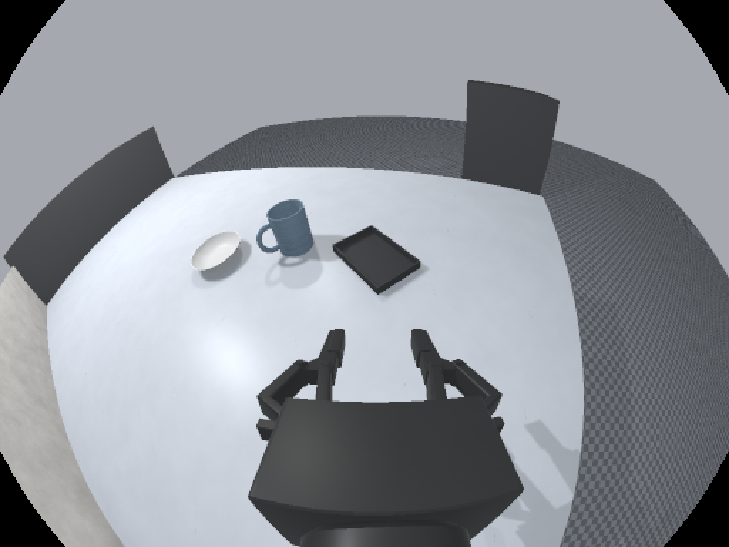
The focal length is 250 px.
camera depth of the mug near (288, 230): 42.3 cm
the tray near (376, 258)–the mug near (288, 230) distance: 16.3 cm
far object the tray near (376, 258) vs the bowl near (215, 251): the bowl
camera range to the surface at (197, 295): 42.4 cm
